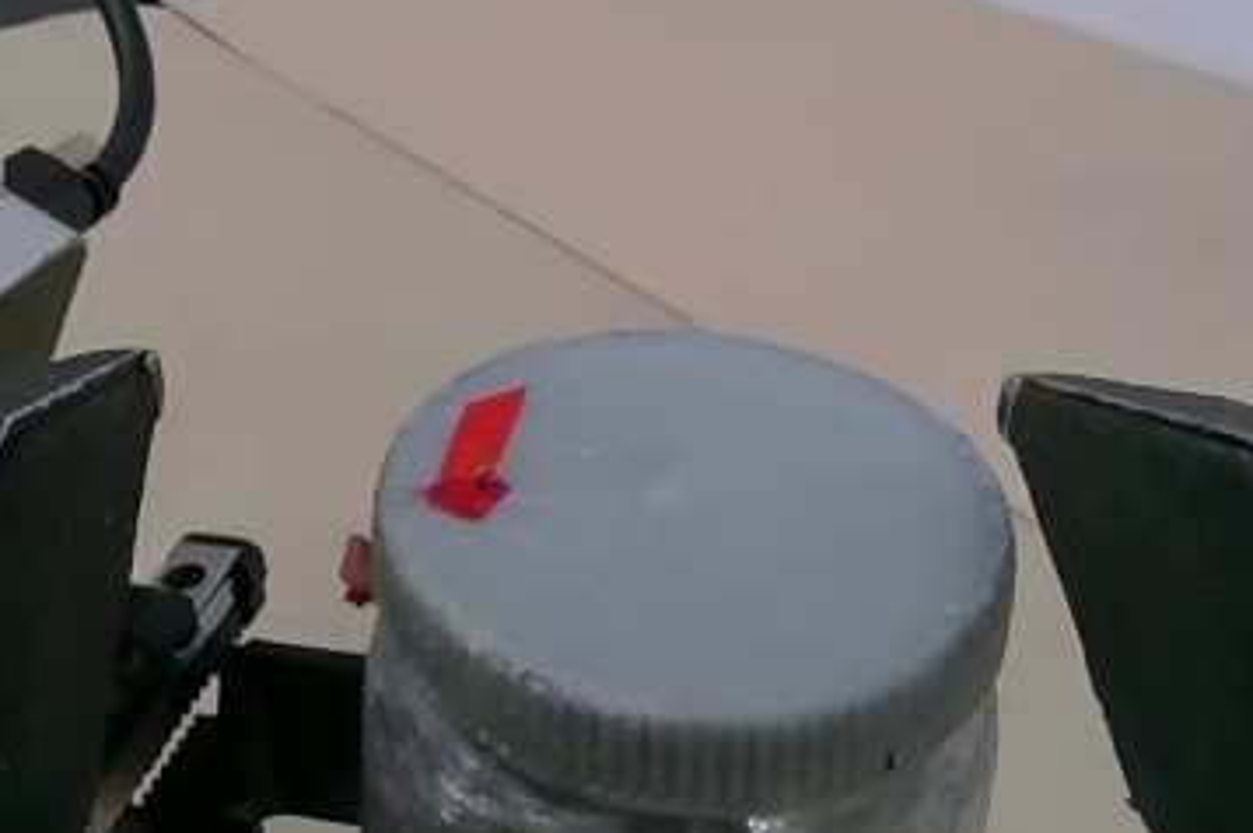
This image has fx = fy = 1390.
the grey lid located at column 726, row 600 depth value: 87 mm
width (the grey lid located at column 726, row 600): 43 mm
